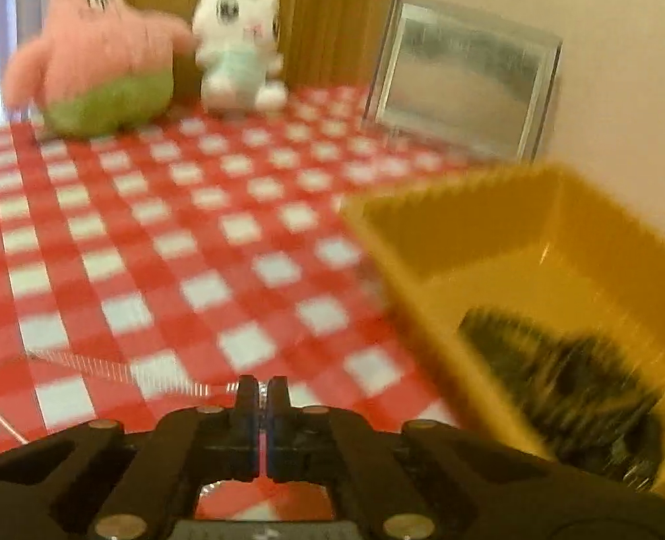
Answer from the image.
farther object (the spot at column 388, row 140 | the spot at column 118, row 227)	the spot at column 388, row 140
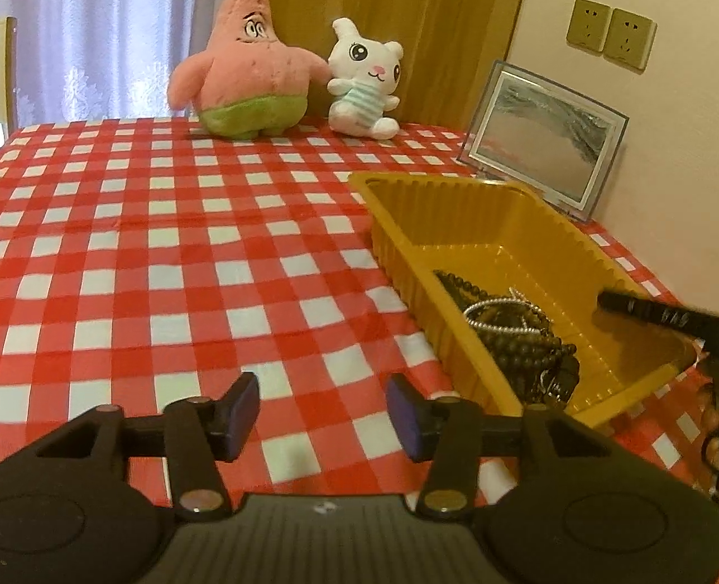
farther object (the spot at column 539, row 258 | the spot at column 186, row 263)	the spot at column 539, row 258
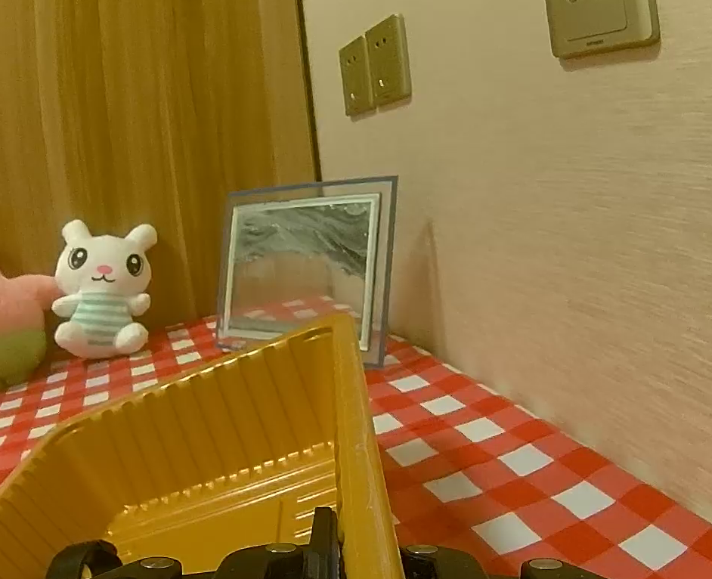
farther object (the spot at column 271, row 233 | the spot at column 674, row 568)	the spot at column 271, row 233
